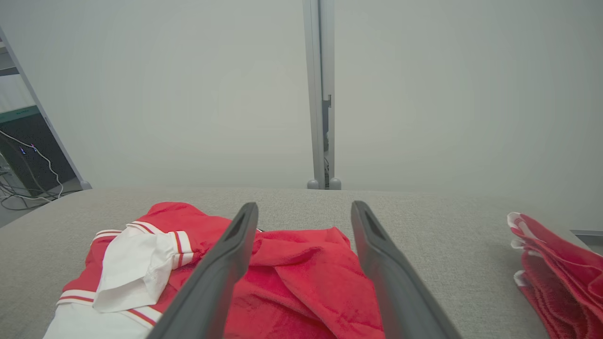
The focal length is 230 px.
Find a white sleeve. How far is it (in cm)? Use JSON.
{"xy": [141, 252], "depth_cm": 27.3}
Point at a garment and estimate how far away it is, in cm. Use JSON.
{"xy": [304, 297], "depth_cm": 17.8}
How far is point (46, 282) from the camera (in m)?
0.293
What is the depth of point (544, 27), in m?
0.483
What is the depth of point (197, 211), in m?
0.370
